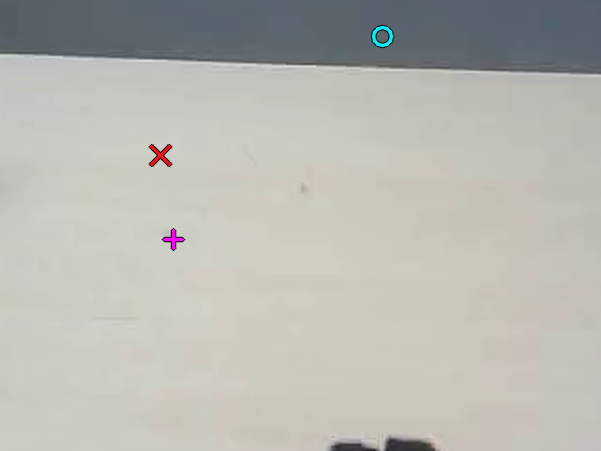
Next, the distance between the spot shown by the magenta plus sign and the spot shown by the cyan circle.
0.362 m
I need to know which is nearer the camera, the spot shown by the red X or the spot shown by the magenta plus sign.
The spot shown by the magenta plus sign
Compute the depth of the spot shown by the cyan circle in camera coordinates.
0.781 m
